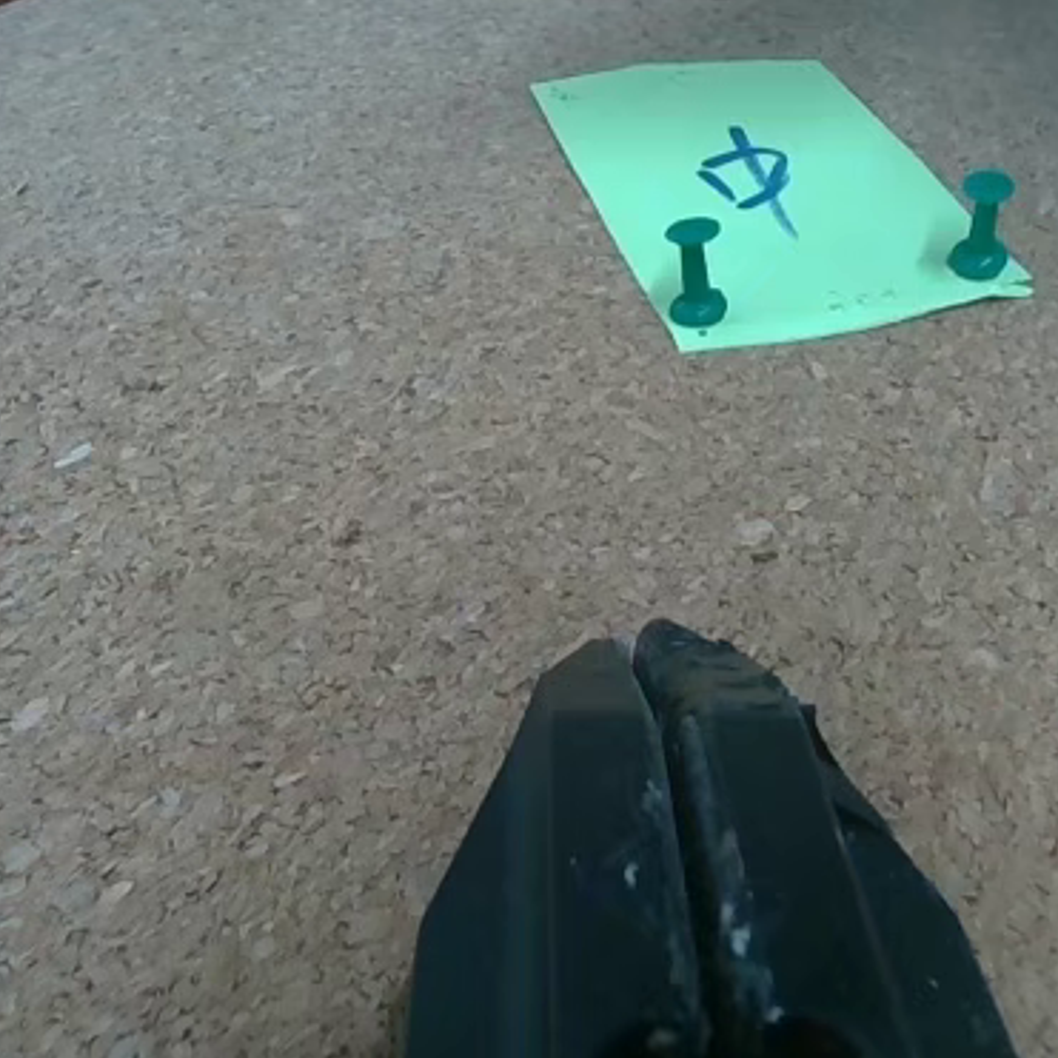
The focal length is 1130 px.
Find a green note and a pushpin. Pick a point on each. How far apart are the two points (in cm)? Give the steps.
Green note: pixel (842, 229), depth ≈ 16.4 cm
Pushpin: pixel (702, 303), depth ≈ 14.8 cm
Gap in the image plane ≈ 2.7 cm
Depth gap = 16.4 - 14.8 = 1.6 cm
Distance = √(gap in the image plane² + depth gap²) = √(2.7² + 1.6²) = 3.1 cm
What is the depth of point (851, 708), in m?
0.108
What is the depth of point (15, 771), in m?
0.102
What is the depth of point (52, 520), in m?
0.122
